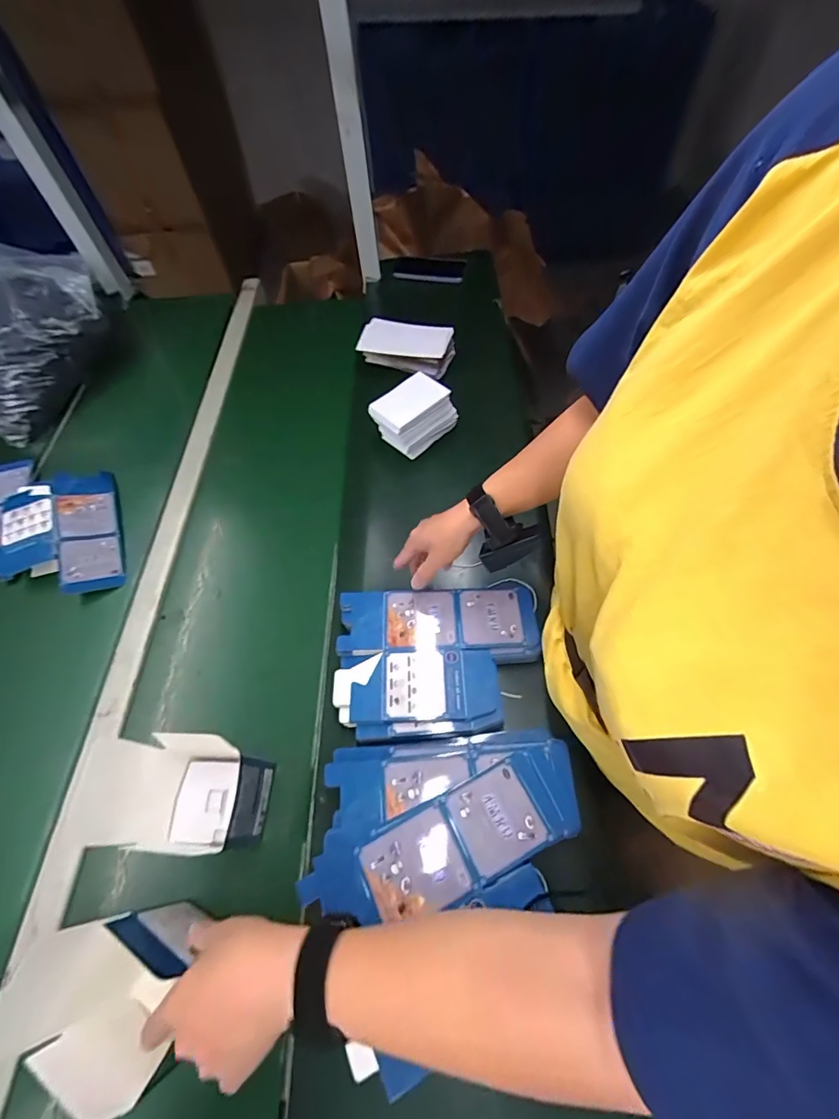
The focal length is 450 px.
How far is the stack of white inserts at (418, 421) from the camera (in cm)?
74.0
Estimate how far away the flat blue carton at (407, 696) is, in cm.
51.2
